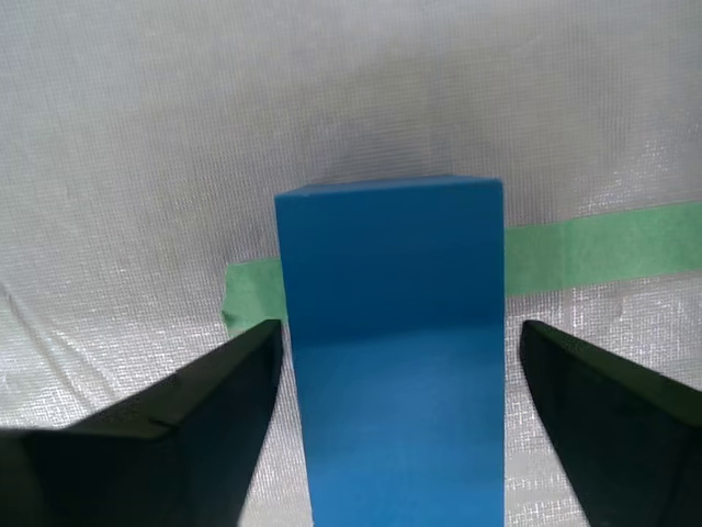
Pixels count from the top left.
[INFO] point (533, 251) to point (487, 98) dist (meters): 0.042
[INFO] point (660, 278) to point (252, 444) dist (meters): 0.114
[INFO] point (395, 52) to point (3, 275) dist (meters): 0.120
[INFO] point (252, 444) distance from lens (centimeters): 8.7
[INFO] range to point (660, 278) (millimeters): 118
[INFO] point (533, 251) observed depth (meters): 0.116
